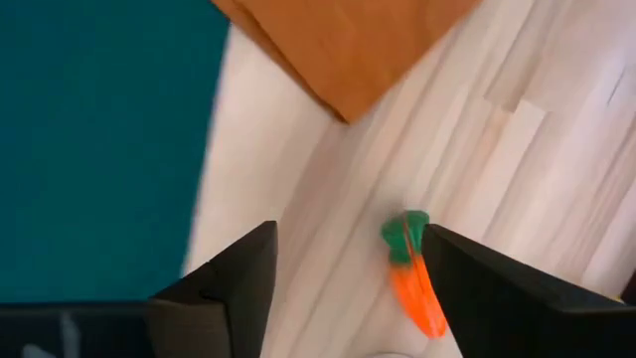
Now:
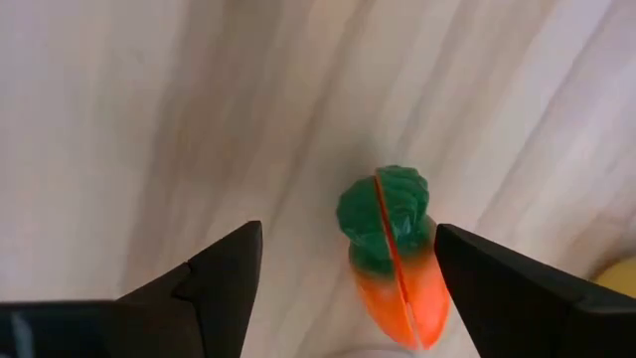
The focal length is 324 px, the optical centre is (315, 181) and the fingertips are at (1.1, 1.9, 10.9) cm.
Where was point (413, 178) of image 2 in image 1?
[424, 215]
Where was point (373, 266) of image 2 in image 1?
[401, 258]
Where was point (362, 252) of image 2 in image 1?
[395, 252]
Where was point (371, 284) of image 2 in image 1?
[400, 272]
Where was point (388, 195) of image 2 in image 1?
[409, 221]
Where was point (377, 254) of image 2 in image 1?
[402, 250]
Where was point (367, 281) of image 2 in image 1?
[398, 270]
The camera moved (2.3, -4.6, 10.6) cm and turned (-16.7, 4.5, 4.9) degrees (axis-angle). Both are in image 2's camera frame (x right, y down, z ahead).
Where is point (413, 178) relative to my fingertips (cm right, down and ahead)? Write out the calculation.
Same point in image 1: (424, 215)
Lens distortion: small
Without the rotation = (424, 215) rotated by (16.7, -4.5, -4.9) degrees = (396, 112)
Parallax in y = 112 - 178 = -66 px
Pixels from centre = 112 - 181 = -69 px
Depth = (focal length * move down - pixels from centre * move ahead) / parallax = (324 * (-4.6) - (-69) * 10.6) / (-66) = (-1490.4 - (-731.4)) / (-66) = -759 / (-66) = 11.5 cm
Right of the camera = (x - centre x) * depth / focal length = (413 - 315) * 11.5 / 324 = 3.5 cm
Down from the camera = (y - centre y) * depth / focal length = (178 - 181) * 11.5 / 324 = -0.1 cm
From the fingertips = (right, down, depth) - fingertips = (3.5, -0.1, 11.5) - (1.1, 1.9, 10.9) = (2.4, -2.0, 0.6) cm
Is that point where the fingertips would close? maybe
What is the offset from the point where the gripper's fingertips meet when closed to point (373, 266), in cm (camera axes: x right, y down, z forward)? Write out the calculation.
Same point in image 1: (401, 258)
Lens distortion: small
Without the rotation = (401, 258) rotated by (16.7, -4.5, -4.9) degrees = (375, 155)
Parallax in y = 155 - 266 = -111 px
Pixels from centre = 155 - 181 = -26 px
Depth = (focal length * move down - pixels from centre * move ahead) / parallax = (324 * (-4.6) - (-26) * 10.6) / (-111) = (-1490.4 - (-275.6)) / (-111) = -1214.8 / (-111) = 10.9 cm
Right of the camera = (x - centre x) * depth / focal length = (373 - 315) * 10.9 / 324 = 2.0 cm
Down from the camera = (y - centre y) * depth / focal length = (266 - 181) * 10.9 / 324 = 2.9 cm
From the fingertips = (right, down, depth) - fingertips = (2.0, 2.9, 10.9) - (1.1, 1.9, 10.9) = (0.9, 1.0, 0.0) cm
Is that point where the fingertips would close? yes
